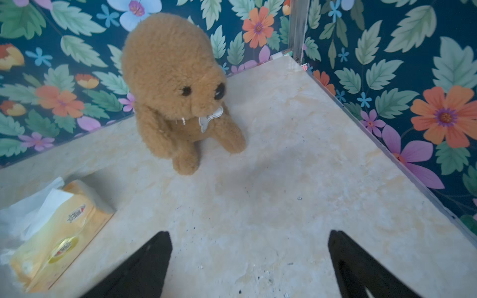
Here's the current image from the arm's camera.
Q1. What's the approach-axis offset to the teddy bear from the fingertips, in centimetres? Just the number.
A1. 13.2

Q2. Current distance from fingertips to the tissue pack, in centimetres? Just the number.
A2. 34.1

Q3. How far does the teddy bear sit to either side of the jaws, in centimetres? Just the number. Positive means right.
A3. -8.0

